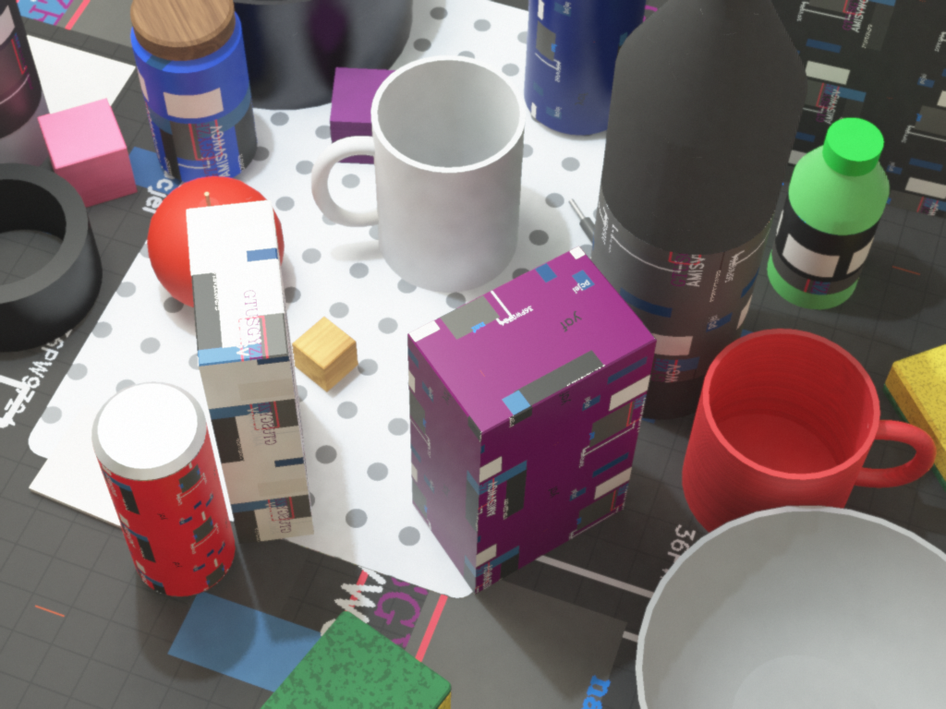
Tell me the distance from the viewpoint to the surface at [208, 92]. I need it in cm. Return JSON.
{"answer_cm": 93.2}
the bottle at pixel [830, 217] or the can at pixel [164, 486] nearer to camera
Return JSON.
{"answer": "can"}
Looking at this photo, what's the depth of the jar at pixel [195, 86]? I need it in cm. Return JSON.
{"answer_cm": 92.5}
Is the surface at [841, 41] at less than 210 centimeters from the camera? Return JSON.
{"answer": true}
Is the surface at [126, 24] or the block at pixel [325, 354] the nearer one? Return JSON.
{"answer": "block at pixel [325, 354]"}
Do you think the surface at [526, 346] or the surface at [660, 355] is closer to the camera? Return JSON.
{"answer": "surface at [526, 346]"}
